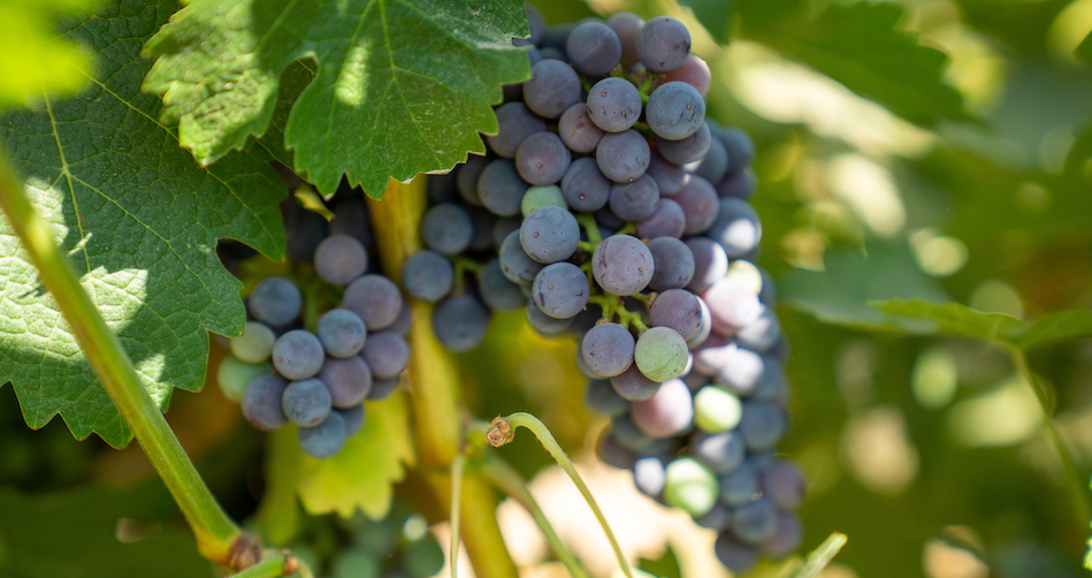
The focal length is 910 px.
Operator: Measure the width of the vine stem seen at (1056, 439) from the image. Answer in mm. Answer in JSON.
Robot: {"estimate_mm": 3}
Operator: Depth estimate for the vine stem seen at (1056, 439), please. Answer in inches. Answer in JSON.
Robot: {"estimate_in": 9.7}
